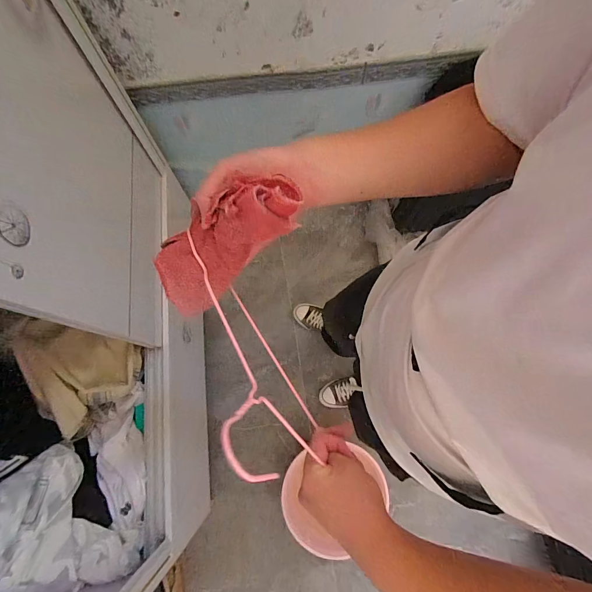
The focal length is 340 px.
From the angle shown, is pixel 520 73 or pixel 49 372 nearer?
pixel 520 73

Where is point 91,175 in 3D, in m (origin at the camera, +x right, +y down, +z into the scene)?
(-0.552, -0.326, 0.909)

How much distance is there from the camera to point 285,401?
53.54 inches

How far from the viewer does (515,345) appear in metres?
0.22

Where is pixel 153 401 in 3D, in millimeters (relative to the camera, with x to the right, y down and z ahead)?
(-419, 311, 992)

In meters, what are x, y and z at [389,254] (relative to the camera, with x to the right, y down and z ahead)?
(0.435, -0.194, 1.568)

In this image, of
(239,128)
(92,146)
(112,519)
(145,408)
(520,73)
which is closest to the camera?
(520,73)

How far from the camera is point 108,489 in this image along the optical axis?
0.81 meters

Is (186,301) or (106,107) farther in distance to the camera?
(106,107)

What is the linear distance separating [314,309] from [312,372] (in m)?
0.26

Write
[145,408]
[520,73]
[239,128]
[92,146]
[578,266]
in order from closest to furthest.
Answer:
1. [578,266]
2. [520,73]
3. [92,146]
4. [145,408]
5. [239,128]

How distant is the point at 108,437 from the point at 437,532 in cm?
115.7

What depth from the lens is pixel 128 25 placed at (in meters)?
0.77

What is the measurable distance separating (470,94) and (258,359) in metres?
1.19

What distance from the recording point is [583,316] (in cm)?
18.2

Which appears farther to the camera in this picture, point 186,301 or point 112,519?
point 112,519

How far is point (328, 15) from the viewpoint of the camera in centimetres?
83.8

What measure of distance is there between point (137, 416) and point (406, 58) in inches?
49.57

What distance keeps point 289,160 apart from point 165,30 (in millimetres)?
743

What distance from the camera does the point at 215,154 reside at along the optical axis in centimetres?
117.7

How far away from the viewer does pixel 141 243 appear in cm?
110.8

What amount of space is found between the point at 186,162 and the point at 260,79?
0.39 metres

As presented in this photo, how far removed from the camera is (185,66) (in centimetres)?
88.5
